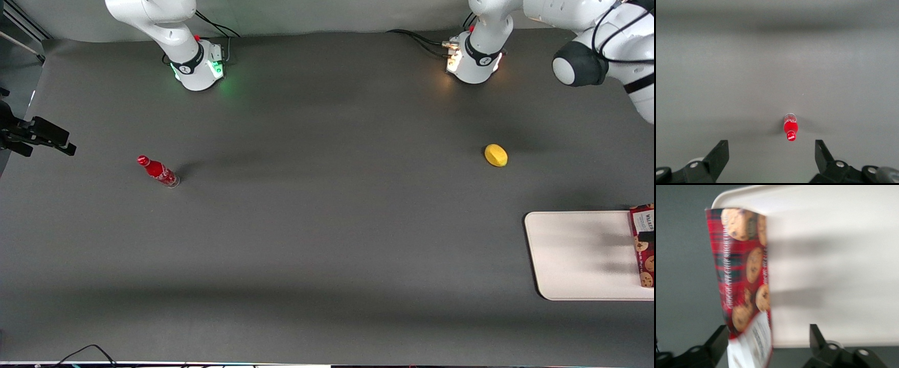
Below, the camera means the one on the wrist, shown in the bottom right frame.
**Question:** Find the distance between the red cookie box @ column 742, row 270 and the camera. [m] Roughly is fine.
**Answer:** 0.16 m

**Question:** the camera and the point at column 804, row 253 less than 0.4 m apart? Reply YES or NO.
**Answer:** YES

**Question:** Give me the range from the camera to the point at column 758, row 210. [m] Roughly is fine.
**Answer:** 0.22 m

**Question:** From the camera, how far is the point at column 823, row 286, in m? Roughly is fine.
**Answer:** 0.24 m

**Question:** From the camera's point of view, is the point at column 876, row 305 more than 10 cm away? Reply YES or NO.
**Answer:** YES

